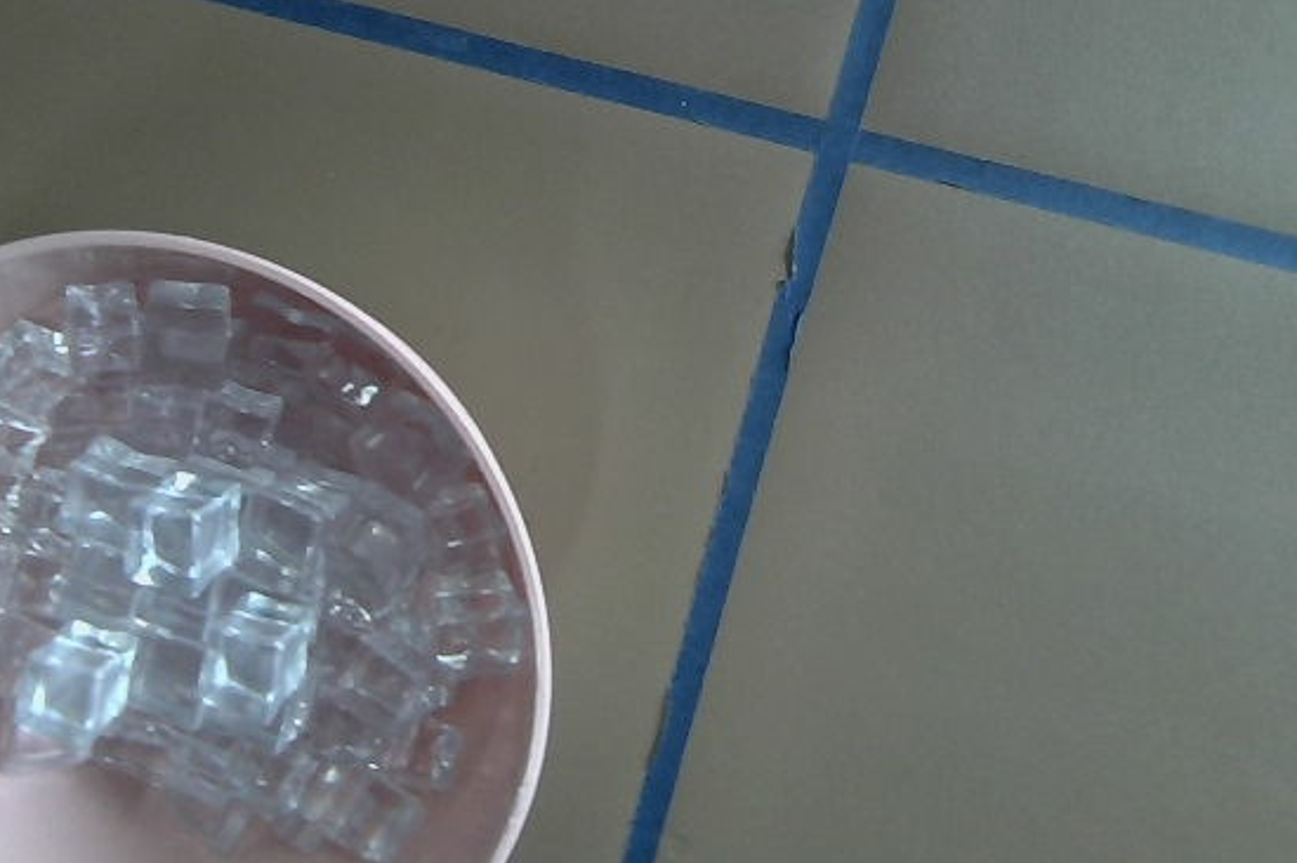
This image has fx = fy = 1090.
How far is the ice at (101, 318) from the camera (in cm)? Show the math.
Real span ≈ 2.4 cm
Edge pixels: (99, 286), (106, 373)
Span in the image = √((106 − 99)² + (373 − 286)²) = 87 px
Distance = focal length × real span ÷ span in the image = 1090 × 2.4 ÷ 87 = 30.1 cm
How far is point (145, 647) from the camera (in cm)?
30.3
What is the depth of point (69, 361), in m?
0.300
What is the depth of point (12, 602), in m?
0.312
